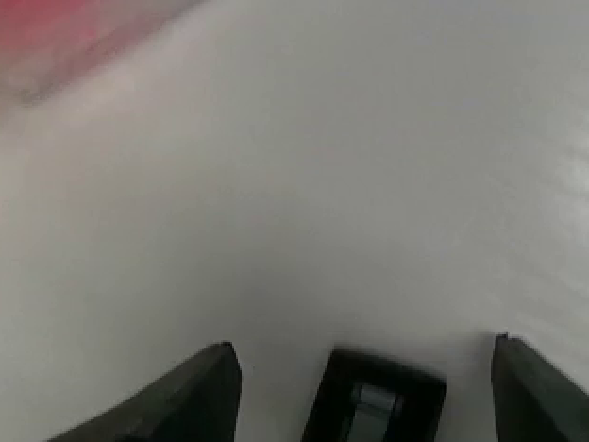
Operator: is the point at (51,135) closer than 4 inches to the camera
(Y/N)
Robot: N.
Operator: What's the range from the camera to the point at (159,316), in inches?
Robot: 6.3 inches.
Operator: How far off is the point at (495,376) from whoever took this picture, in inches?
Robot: 5.6 inches.
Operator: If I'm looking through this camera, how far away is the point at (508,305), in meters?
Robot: 0.145 meters.
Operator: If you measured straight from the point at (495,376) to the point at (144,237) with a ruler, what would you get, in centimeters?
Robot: 7.8 centimeters.
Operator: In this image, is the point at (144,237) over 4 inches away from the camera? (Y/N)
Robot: Y.
